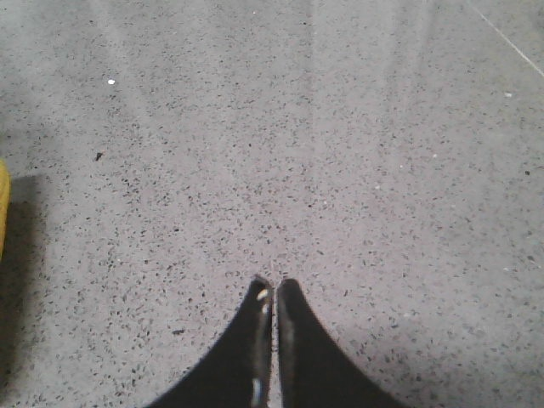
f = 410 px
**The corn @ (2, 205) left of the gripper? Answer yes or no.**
Yes

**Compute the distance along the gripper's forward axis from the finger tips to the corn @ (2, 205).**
133 millimeters or so.

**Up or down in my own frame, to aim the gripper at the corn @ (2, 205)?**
It's down in the gripper's frame.

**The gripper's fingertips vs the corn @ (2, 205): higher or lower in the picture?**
The gripper's fingertips are lower in the picture.

